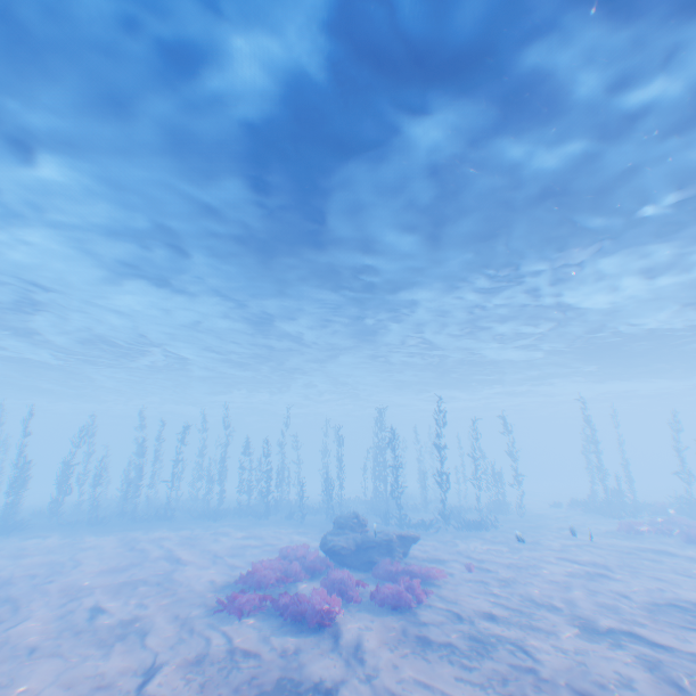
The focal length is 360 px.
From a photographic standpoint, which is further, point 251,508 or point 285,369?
point 285,369

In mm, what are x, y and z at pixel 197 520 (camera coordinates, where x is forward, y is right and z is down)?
(25578, -10613, 12102)

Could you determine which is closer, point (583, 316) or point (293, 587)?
point (293, 587)

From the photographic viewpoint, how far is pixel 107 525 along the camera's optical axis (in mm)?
23531

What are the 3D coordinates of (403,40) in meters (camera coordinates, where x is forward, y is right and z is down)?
(7.83, 1.19, -6.62)

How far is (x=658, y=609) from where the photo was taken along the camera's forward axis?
10.4 metres

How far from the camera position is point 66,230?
14.1 m

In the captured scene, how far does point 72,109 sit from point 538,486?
6024 cm

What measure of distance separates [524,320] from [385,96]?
19126mm

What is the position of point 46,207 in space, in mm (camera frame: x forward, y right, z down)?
(12799, -10763, -4996)

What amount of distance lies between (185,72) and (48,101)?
12.4 ft

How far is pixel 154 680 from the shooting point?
709cm

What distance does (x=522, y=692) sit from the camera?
6769 millimetres

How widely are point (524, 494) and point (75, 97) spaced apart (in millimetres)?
47618

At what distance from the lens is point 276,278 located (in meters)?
18.1

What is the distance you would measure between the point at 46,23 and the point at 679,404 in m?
89.1

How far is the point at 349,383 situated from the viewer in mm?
44029

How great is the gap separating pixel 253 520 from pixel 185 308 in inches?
600

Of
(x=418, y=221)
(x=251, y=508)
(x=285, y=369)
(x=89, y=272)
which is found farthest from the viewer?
(x=285, y=369)

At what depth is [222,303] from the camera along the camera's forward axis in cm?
2099

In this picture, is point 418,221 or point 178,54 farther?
point 418,221

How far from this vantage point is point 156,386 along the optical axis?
148 ft

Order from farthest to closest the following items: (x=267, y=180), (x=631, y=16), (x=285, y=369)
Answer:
(x=285, y=369) → (x=267, y=180) → (x=631, y=16)
